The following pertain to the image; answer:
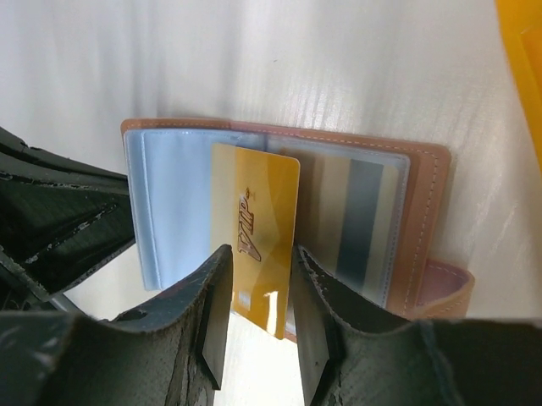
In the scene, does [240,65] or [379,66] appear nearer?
[379,66]

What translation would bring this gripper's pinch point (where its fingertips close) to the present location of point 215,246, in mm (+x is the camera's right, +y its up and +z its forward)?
(-26, -1, 27)

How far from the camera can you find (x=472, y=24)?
0.338ft

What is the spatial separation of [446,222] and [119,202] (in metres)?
0.155

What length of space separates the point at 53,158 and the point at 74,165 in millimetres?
10

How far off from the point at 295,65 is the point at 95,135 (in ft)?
0.581

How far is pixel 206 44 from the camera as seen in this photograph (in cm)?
16.8

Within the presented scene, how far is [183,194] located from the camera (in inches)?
6.76

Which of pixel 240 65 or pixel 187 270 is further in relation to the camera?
pixel 187 270

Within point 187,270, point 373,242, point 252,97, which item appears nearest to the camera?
point 373,242

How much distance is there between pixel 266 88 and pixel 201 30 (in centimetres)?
5.1

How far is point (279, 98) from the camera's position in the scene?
149 mm

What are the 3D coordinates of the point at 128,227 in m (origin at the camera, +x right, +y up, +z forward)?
(-0.079, -0.012, 0.184)

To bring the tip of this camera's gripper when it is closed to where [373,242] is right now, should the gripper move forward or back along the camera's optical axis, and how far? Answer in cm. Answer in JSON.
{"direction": "back", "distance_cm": 2.0}

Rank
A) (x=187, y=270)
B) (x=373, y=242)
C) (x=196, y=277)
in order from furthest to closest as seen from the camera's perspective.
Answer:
(x=187, y=270) → (x=373, y=242) → (x=196, y=277)

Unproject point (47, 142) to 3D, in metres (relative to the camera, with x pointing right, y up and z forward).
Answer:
(-0.202, 0.057, 0.297)

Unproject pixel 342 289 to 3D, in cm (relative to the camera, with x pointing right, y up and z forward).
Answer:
(2.0, -2.4, 9.4)

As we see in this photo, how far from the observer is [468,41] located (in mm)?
105

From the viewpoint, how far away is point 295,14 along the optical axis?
0.137 meters

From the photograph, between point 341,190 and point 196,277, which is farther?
point 341,190

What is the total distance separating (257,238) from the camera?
15.5 centimetres

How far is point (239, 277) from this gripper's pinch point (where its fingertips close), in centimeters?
2.6

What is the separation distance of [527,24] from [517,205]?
5.3 centimetres

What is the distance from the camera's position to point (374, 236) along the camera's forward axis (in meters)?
0.129

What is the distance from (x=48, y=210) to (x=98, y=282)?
0.153m

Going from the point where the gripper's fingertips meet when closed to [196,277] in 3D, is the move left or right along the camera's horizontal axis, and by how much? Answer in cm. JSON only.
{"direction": "left", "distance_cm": 1.9}

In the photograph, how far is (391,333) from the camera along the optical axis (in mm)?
41
